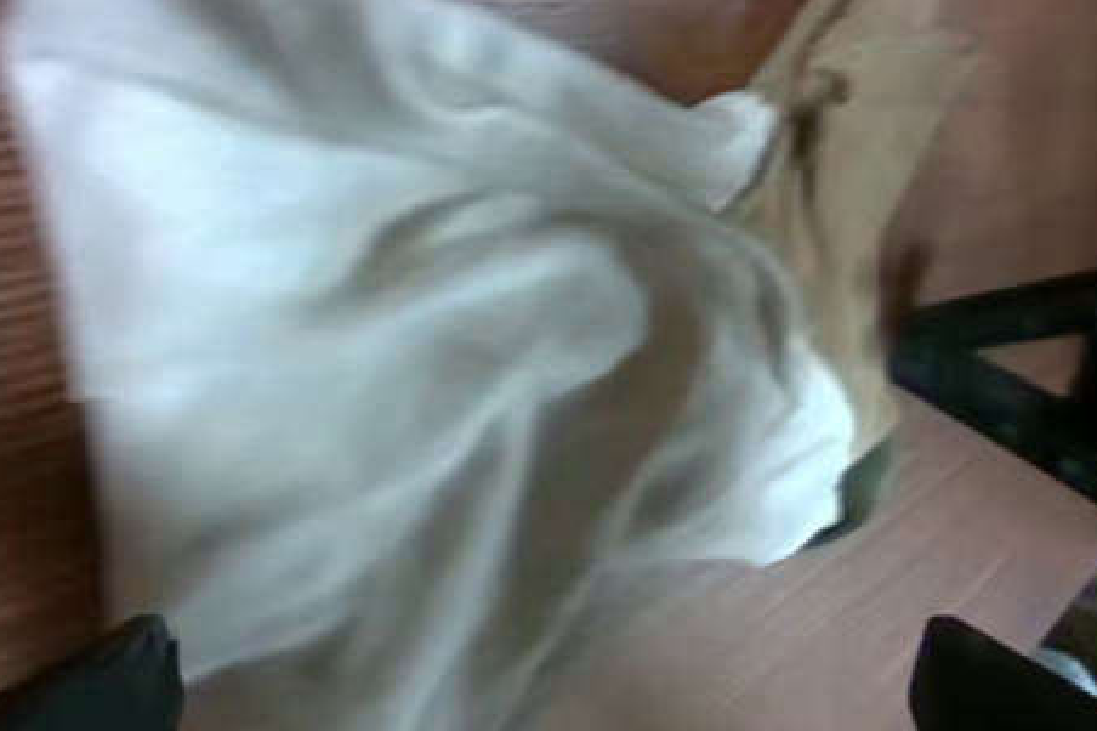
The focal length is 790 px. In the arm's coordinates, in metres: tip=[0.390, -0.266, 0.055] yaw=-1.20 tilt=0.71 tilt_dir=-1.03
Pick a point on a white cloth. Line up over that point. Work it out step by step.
White cloth: at (457, 389)
Where the gripper would land: (324, 474)
Error right in the image ≈ 0.027 m
Error up in the image ≈ 0.010 m
Image right, in the arm's axes = (cos(yaw), sin(yaw)) = (cos(-1.20), sin(-1.20)) = (0.362, -0.932)
Image up, in the arm's axes = (-sin(yaw), cos(yaw)) = (0.932, 0.362)
Move = error right · image right + error up · image up = 0.027 · (0.362, -0.932) + 0.010 · (0.932, 0.362) = (0.019, -0.022) m
Goal = tip + move = (0.390, -0.266) + (0.019, -0.022) = (0.409, -0.288) m
Distance to move = √(0.019² + (-0.022)²) = 0.029 m
Lined up to begin with (within 0.02 m)? 0.029 ≥ 0.02, so no
